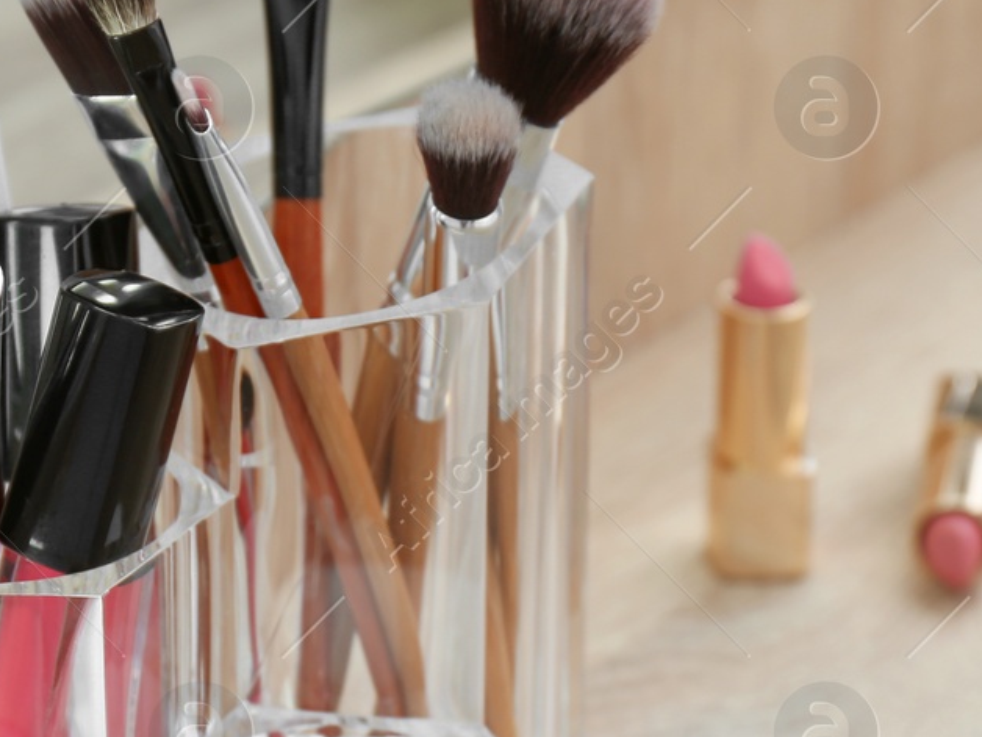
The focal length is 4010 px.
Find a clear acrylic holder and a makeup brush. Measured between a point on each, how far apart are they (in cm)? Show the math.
Clear acrylic holder: pixel (427, 474), depth ≈ 62.5 cm
Makeup brush: pixel (268, 294), depth ≈ 60.1 cm
Gap across the image ≈ 3.6 cm
Depth gap = 62.5 - 60.1 = 2.4 cm
Distance = √(gap across the image² + depth gap²) = √(3.6² + 2.4²) = 4.3 cm
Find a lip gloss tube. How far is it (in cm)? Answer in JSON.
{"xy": [33, 631], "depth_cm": 58.6}
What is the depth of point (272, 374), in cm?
60.7
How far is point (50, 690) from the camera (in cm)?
59.2
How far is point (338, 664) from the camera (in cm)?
63.5
